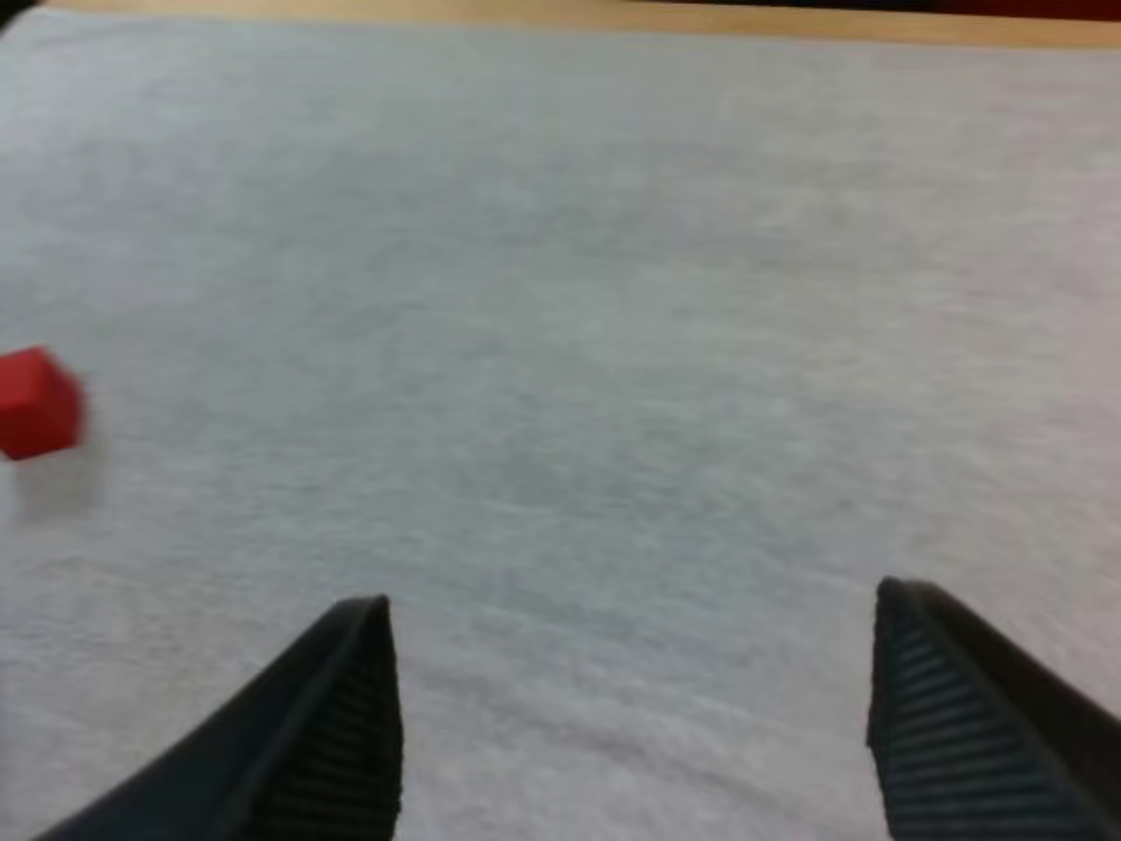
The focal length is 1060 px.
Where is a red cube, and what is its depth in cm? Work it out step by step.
Position in the image: (41, 393)
Edge pixels: (42, 347), (42, 452)
Apparent size = 452 − 347 = 105 px
Real size ≈ 5.4 cm
Distance from the camera = focal length × real size ÷ apparent size = 1060 × 5.4 ÷ 105 = 54.5 cm
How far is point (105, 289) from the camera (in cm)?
62.0
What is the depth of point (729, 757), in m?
0.392
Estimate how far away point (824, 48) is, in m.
0.630
